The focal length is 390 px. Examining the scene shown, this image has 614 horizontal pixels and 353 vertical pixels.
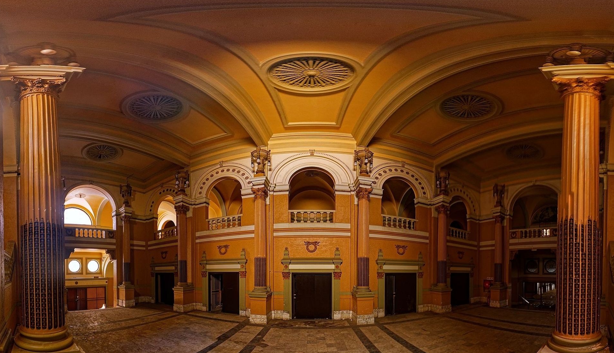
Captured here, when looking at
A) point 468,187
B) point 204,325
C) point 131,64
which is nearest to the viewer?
point 131,64

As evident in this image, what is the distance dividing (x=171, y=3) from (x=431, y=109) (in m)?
7.46

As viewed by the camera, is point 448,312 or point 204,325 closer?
point 204,325

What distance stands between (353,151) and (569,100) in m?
6.92

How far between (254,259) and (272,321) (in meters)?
1.91

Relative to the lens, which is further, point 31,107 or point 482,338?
point 482,338

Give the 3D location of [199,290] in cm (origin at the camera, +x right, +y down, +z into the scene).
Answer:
(-389, 410, 1401)

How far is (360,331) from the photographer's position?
10.3 metres

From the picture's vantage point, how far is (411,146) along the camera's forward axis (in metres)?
13.5

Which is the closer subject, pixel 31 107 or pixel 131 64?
pixel 31 107

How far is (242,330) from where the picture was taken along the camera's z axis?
1047cm

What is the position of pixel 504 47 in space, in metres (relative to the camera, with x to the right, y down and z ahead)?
(3.77, -2.45, 7.31)

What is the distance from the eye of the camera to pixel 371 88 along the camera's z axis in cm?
977

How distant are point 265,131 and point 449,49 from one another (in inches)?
237

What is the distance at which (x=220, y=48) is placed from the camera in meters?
7.97

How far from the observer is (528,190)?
17.0 m

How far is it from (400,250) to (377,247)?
3.51 feet

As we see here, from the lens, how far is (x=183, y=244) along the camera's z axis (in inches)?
569

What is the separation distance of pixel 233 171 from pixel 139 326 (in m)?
5.53

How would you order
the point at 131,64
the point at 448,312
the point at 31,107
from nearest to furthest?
the point at 31,107
the point at 131,64
the point at 448,312

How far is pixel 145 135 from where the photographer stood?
13.0 meters

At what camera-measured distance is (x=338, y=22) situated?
714 centimetres

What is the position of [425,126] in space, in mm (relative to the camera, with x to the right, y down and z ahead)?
(3739, -1573, 12159)
